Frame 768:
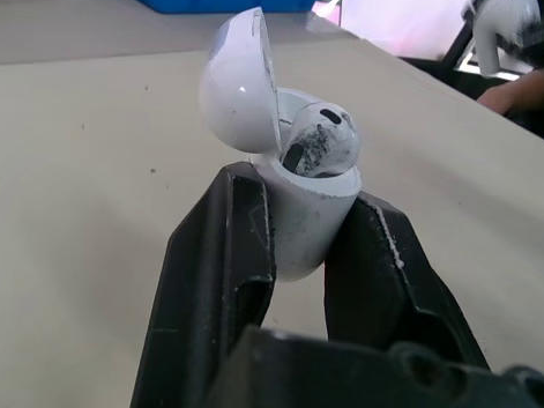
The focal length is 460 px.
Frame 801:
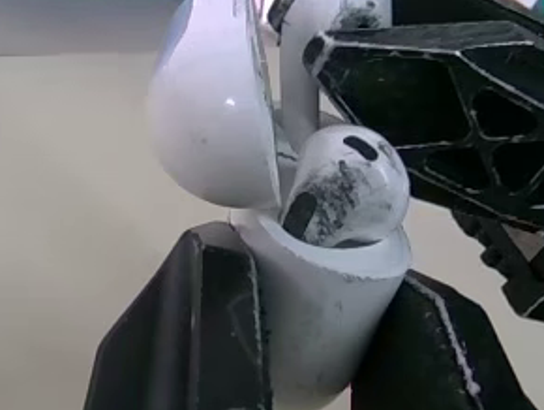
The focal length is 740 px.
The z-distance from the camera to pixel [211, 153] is 72 mm.
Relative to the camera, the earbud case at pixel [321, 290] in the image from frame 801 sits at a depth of 75 mm.
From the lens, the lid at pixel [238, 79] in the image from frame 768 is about 69 mm away.
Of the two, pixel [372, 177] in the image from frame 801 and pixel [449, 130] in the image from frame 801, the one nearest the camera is pixel [372, 177] in the image from frame 801.
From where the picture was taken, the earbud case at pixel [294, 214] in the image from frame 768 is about 77 mm away.
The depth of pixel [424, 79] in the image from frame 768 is 628 mm.
